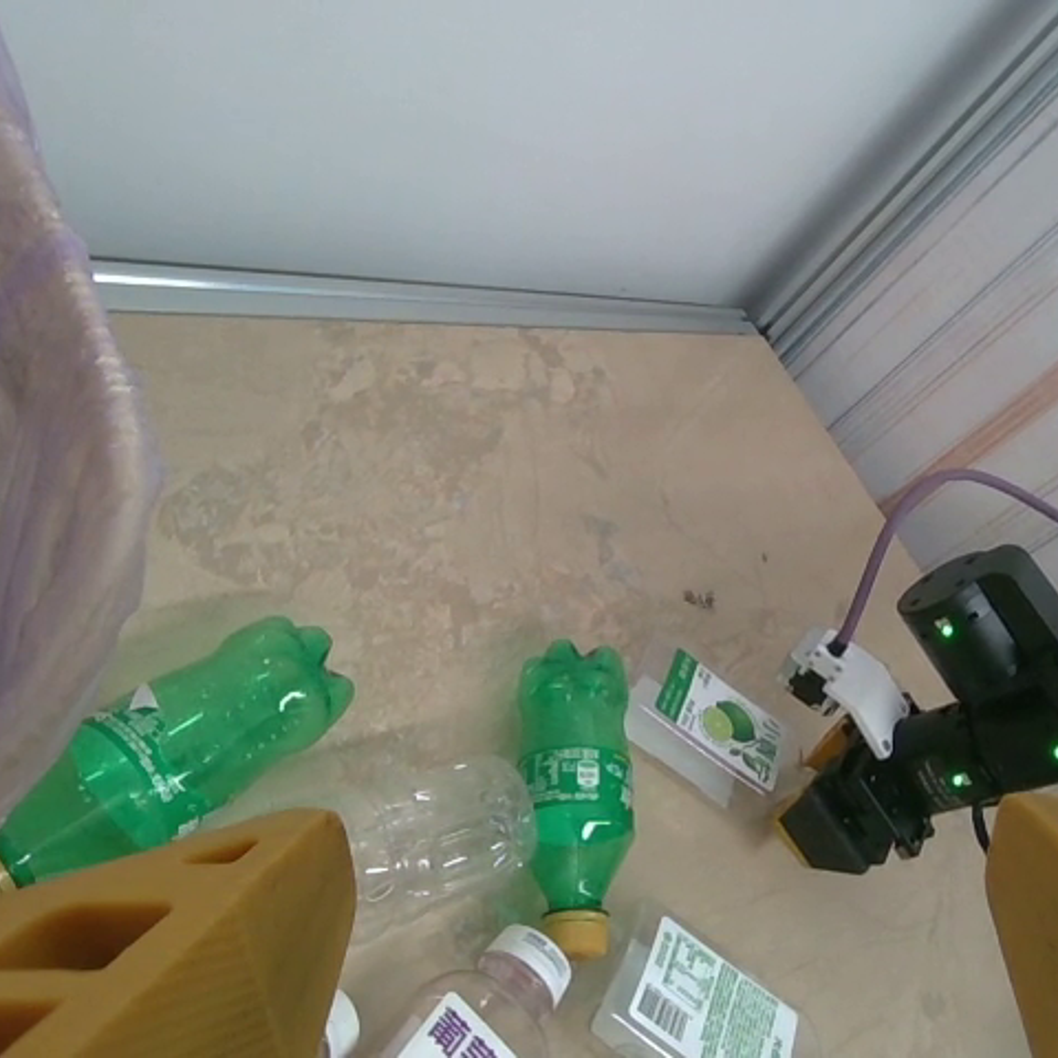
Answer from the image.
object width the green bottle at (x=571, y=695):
0.05 metres
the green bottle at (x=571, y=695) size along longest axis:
0.16 metres
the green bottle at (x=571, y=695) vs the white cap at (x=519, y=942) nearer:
the white cap
